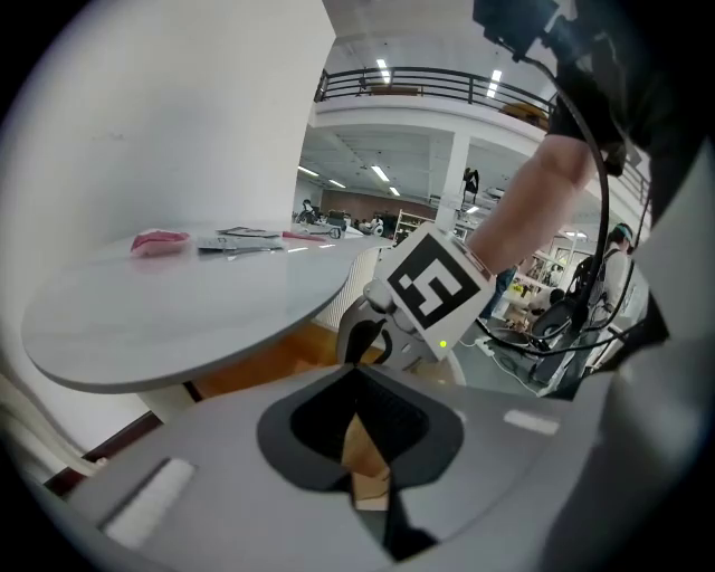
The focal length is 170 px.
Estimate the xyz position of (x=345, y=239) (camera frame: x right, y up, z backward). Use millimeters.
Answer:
(-35, 166, -573)

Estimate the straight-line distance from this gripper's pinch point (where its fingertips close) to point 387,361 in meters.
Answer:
0.071

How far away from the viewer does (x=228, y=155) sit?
0.432m

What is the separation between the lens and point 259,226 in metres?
0.520

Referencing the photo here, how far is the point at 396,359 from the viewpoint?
166mm

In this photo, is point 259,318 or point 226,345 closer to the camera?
point 226,345

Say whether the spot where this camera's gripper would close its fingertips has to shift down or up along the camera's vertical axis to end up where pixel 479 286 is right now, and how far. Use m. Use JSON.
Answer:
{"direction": "up", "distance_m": 0.054}

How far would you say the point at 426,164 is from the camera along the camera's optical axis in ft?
10.818

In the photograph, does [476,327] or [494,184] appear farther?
[494,184]

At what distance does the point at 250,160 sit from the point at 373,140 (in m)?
3.477

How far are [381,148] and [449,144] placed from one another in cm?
144.7

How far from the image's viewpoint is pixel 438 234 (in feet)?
0.351

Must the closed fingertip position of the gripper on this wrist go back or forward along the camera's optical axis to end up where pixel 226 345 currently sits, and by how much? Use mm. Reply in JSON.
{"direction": "back", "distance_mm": 26}

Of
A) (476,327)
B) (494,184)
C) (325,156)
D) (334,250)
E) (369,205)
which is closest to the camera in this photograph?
(334,250)

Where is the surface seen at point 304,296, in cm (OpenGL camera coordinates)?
(-5.0, -0.9, -16.1)

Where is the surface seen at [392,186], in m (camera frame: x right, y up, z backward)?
(1.111, 3.058, -4.591)

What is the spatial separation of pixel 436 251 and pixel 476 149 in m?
3.715

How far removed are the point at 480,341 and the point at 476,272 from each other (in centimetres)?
203.2

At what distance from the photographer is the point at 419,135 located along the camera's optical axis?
227.3cm

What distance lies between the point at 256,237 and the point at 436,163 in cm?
443.8

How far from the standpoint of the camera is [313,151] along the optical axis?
3587 millimetres

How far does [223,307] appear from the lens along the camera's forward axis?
4.51 inches

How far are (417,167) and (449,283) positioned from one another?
4.739 metres

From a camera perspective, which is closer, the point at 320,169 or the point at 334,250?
the point at 334,250

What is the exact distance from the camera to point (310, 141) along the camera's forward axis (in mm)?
3032

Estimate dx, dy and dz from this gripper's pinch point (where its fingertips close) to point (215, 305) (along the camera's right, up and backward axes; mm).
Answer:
(-122, 39, -4)

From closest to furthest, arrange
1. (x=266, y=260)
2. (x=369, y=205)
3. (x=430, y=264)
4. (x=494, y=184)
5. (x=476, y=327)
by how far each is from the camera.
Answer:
(x=430, y=264), (x=266, y=260), (x=476, y=327), (x=494, y=184), (x=369, y=205)
